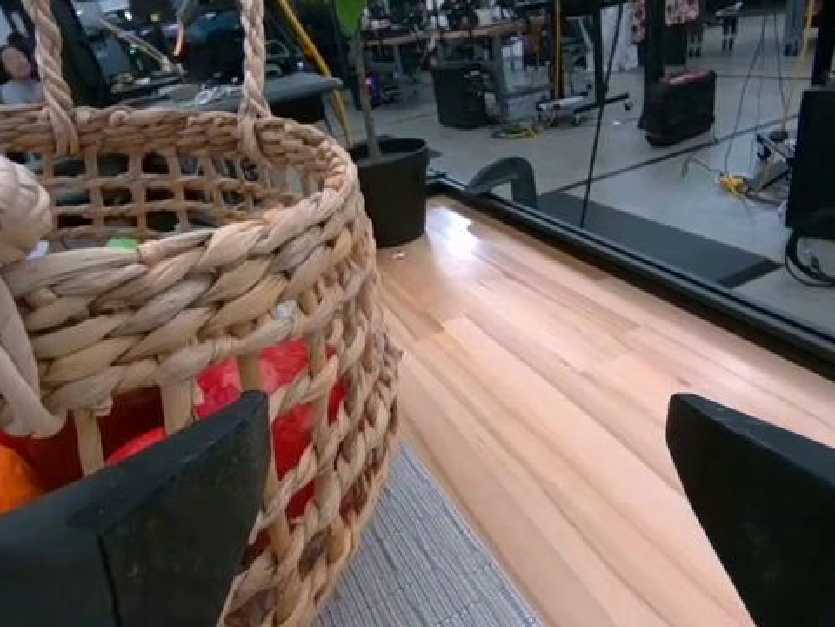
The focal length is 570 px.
Hand frame: the basket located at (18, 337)'s up/down offset from the tool axis in cm? Format: JSON Positive means up.

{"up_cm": 1.4}

Is the basket left or right of the robot hand? Format: JSON

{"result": "left"}

